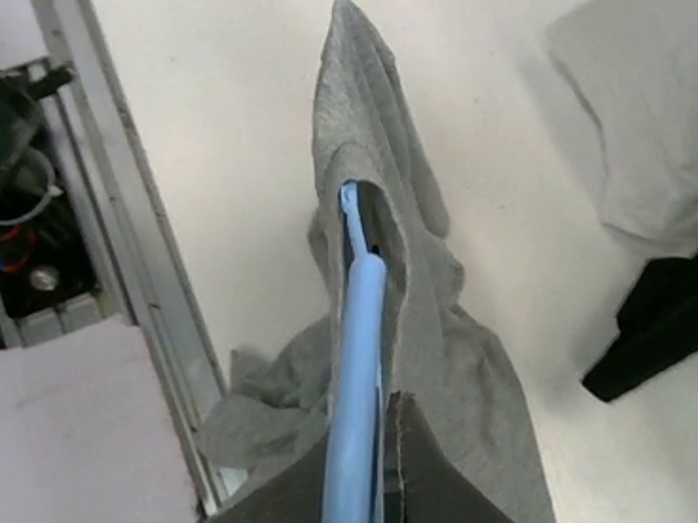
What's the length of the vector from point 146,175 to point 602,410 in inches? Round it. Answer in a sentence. The actual distance between point 146,175 and point 602,410 is close to 16 in.
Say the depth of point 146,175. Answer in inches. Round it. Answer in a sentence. From where the picture was taken, point 146,175 is about 24 in away.
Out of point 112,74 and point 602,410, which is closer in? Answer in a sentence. In this photo, of point 112,74 and point 602,410, the one closer to the camera is point 602,410.
